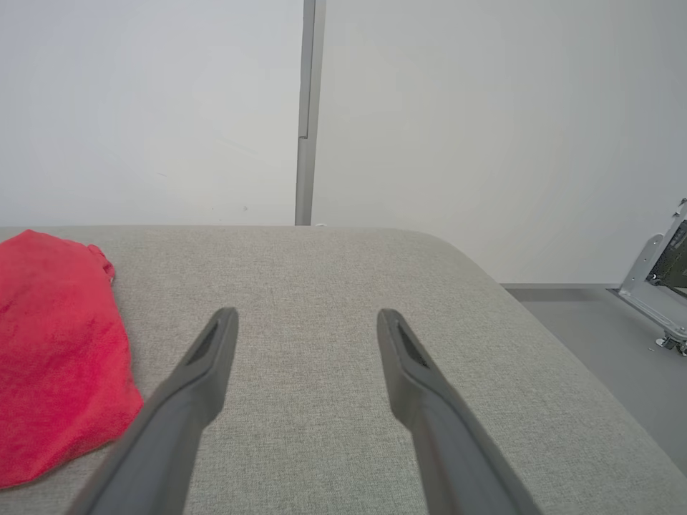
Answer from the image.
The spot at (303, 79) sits 23.3 inches from the camera.
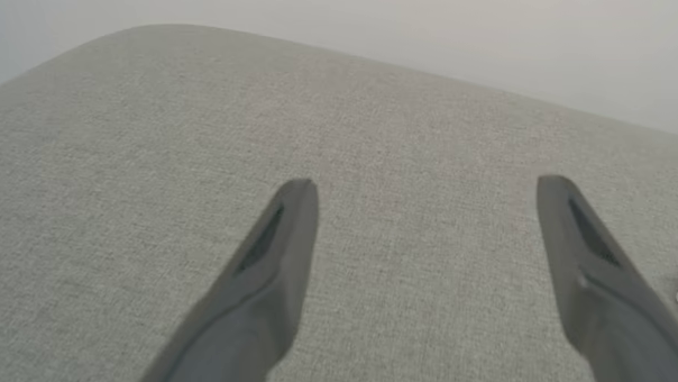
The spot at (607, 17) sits 23.9 inches from the camera.
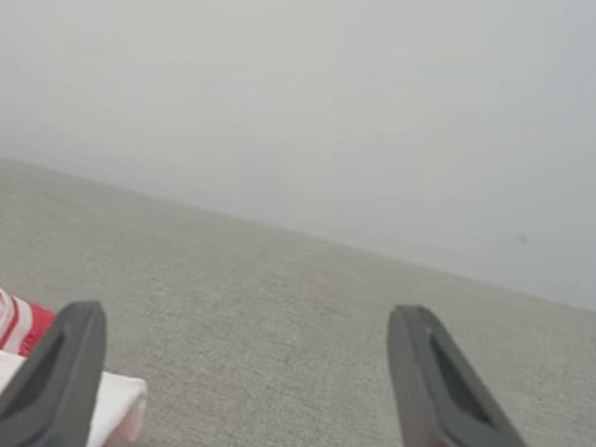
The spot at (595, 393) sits 15.1 inches from the camera.
